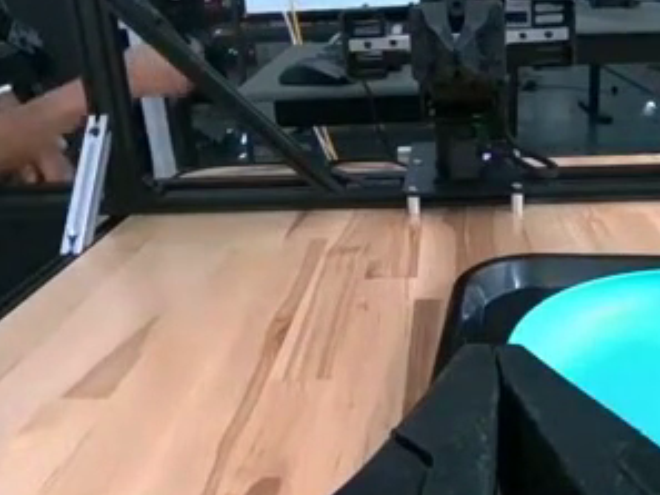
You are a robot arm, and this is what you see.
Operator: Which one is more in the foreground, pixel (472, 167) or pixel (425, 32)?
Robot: pixel (425, 32)
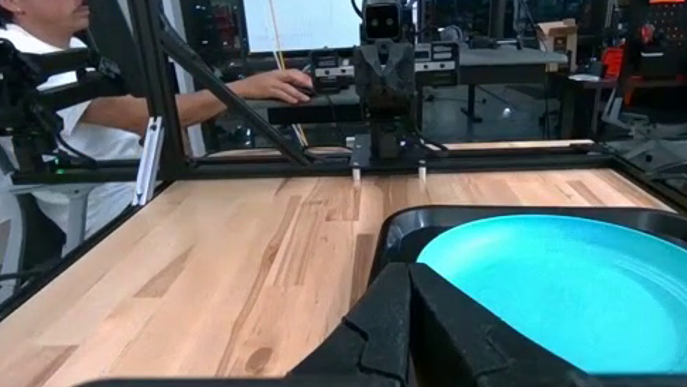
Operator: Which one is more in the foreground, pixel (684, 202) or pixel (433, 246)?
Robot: pixel (433, 246)
